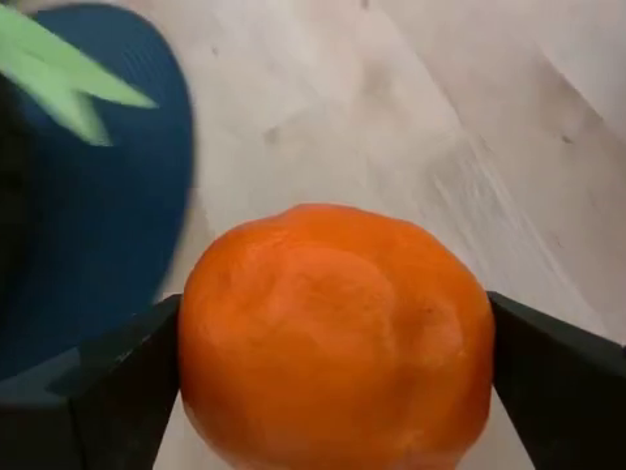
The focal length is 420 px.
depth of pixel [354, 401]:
3.0 in.
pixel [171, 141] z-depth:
10.4 in.
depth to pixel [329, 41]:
10.1 in.
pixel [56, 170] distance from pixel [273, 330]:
11.0 in.
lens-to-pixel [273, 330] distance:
3.1 in.
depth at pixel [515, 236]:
7.3 in.
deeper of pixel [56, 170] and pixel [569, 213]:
Pixel [56, 170].
